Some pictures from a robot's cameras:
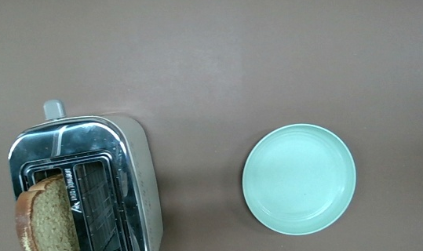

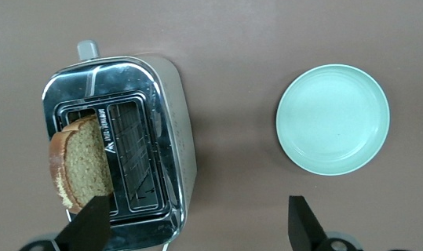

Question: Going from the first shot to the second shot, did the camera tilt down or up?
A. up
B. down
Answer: B

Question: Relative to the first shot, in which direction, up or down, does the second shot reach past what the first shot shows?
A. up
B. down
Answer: B

